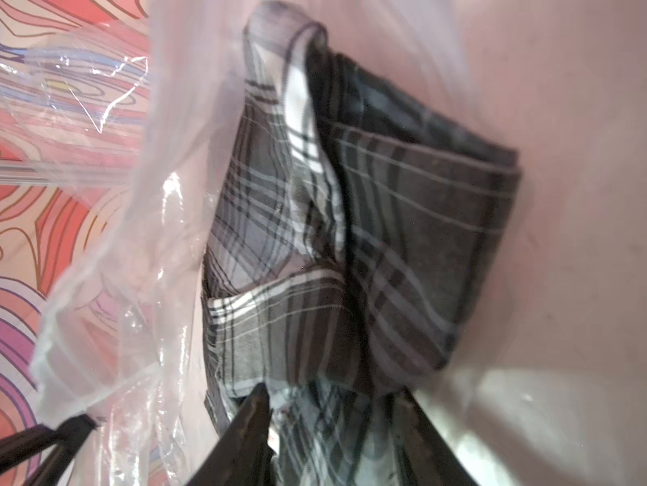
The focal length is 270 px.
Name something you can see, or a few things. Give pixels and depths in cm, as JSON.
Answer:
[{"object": "shirt", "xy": [371, 252], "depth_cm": 9.3}]

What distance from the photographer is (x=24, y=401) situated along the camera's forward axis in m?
0.499

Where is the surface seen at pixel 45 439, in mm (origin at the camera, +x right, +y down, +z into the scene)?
(-180, 119, 181)

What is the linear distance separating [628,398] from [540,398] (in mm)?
17

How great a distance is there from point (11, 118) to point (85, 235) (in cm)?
23.6

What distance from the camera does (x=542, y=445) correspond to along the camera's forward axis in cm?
7.1

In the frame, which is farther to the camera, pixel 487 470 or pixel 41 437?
pixel 41 437

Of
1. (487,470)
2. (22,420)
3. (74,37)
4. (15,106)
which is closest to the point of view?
(487,470)

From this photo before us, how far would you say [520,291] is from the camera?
0.239 ft

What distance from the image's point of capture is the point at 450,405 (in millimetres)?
91

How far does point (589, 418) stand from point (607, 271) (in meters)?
0.033

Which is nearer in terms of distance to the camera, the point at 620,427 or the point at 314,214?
the point at 620,427

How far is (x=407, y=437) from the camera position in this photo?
7.3 centimetres

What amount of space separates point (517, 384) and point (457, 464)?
0.096 feet

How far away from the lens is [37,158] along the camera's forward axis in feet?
1.771

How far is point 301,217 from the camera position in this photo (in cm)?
10.1

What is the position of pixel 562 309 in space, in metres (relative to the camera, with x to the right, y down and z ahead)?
(0.060, 0.015, 0.066)

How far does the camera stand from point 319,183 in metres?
0.093
